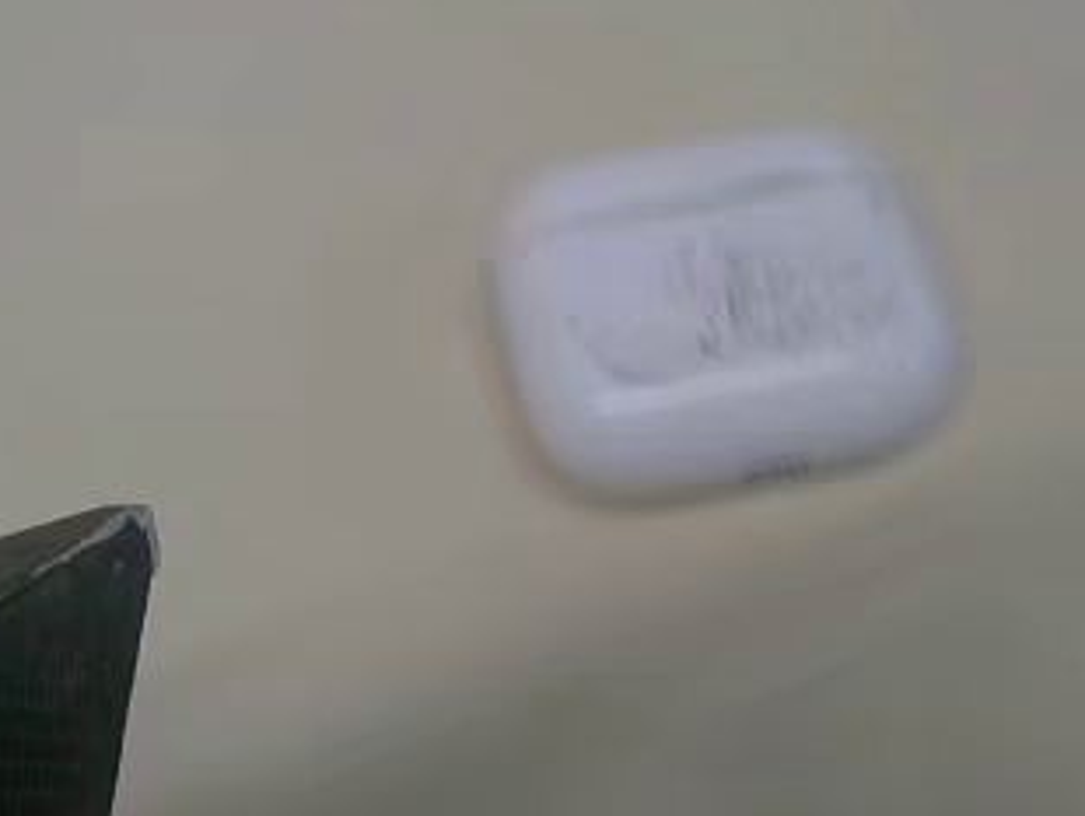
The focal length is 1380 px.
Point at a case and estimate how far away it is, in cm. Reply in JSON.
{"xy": [729, 313], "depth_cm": 16.4}
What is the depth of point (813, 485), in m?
0.162
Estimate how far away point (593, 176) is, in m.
0.175
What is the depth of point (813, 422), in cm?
15.9
